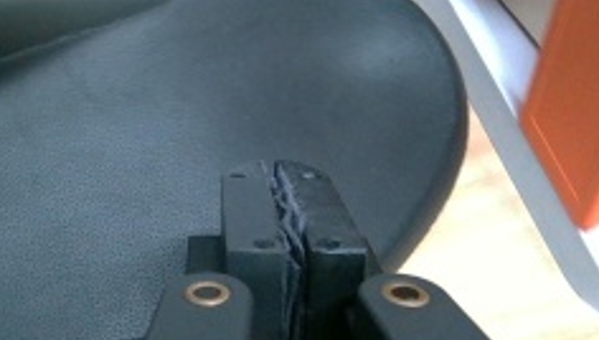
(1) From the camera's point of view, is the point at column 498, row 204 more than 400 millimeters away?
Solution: no
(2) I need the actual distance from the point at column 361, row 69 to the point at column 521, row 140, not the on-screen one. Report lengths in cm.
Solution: 5.4 centimeters
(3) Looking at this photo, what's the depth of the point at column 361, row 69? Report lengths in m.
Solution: 0.163 meters
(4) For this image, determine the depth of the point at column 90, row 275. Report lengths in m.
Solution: 0.105 meters
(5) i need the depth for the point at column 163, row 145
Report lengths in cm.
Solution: 13.2 centimeters
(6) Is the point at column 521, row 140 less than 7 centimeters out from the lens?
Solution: no
